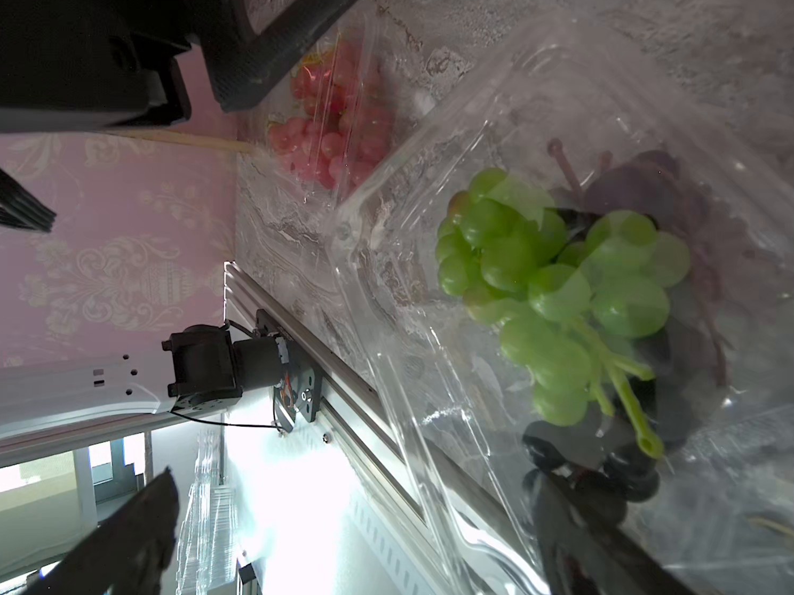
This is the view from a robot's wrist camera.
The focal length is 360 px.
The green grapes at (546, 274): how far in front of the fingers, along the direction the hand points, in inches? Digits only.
2.0
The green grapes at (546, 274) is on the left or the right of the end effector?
right
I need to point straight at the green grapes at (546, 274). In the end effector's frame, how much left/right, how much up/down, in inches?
right 2.6, then up 1.5
